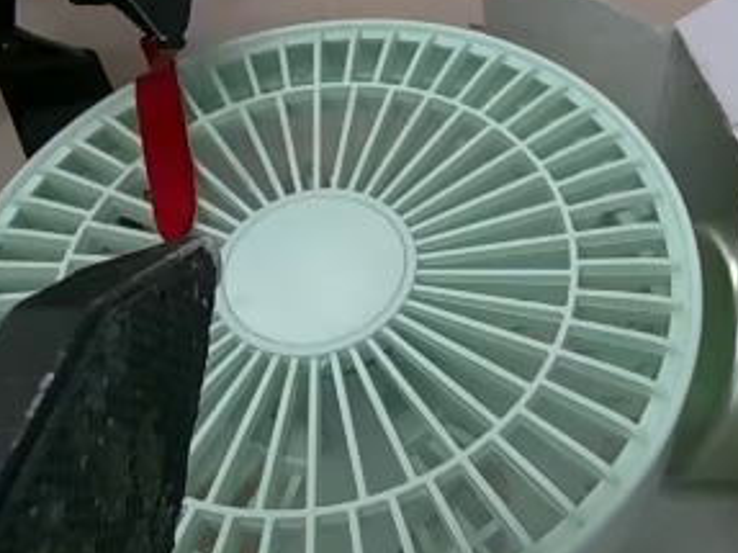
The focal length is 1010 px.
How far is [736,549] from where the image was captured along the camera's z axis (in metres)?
0.23

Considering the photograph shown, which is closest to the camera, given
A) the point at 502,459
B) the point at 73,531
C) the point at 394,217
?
the point at 73,531

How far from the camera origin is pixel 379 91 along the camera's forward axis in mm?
201

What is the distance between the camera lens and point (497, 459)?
0.480 ft

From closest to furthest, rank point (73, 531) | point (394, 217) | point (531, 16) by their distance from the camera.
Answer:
point (73, 531), point (394, 217), point (531, 16)

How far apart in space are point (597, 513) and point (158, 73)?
12.0 cm

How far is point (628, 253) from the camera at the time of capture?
0.17 metres

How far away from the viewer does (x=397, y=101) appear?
19.8cm

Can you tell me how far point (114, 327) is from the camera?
7.9 centimetres

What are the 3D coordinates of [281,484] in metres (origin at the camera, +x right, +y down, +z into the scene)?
(-0.012, 0.030, 0.151)

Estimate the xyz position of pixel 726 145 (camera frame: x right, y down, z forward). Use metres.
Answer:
(0.082, -0.030, 0.220)

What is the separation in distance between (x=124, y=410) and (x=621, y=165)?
0.12 meters

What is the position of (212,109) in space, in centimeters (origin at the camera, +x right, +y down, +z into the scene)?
(-3.1, -3.4, 20.2)

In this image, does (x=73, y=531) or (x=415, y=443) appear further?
(x=415, y=443)

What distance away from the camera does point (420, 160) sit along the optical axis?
18.8 centimetres

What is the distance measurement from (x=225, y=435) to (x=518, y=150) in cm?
7.3

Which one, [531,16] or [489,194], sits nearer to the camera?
[489,194]

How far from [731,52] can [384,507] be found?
130 millimetres

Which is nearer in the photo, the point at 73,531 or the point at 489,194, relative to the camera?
the point at 73,531

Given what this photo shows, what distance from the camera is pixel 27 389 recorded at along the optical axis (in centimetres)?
7.0

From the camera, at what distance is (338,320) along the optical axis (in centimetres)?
16.6

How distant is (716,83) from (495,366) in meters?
0.09

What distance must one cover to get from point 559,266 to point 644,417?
0.03 metres
